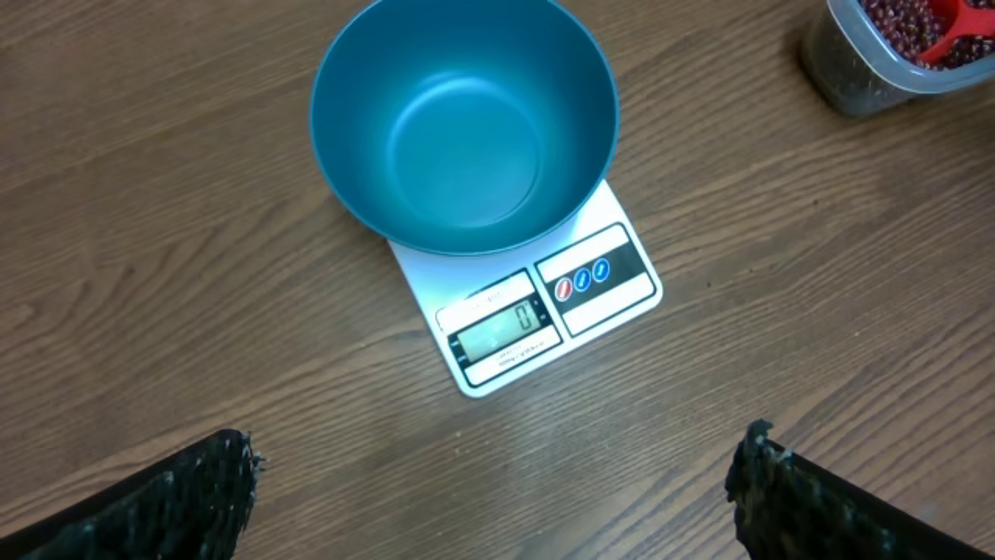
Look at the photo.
so is the scoop located at <961, 28> left of the tool tip or what
Return JSON. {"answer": false}
Looking through the wrist camera, do I go up or down to face the scoop located at <961, 28> head-on? Return JSON. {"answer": "up"}
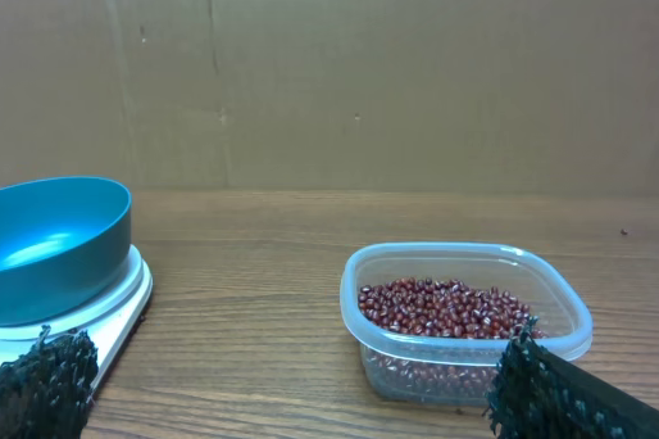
so is the blue bowl located at <9, 241> left of the tool tip or what
Return JSON. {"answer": true}
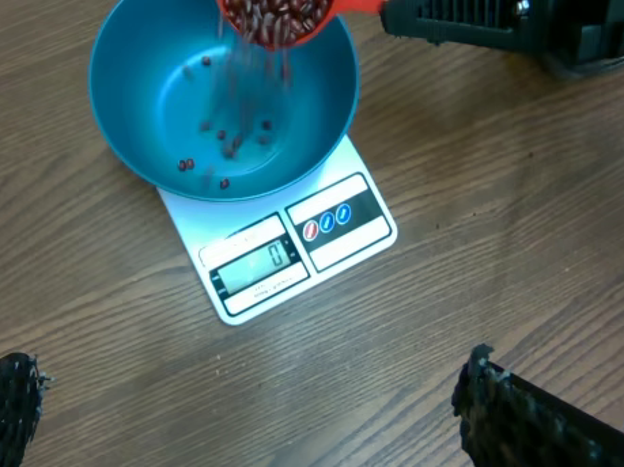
so is the white scale located at <272, 243> left of the tool tip or what
Return JSON. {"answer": false}
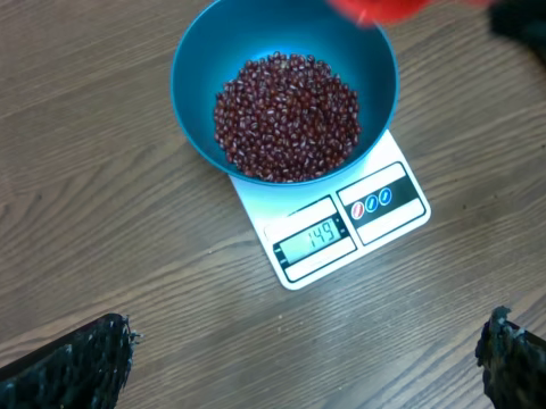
so is the blue bowl located at <242, 28> left of the tool tip or what
Return JSON. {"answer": true}
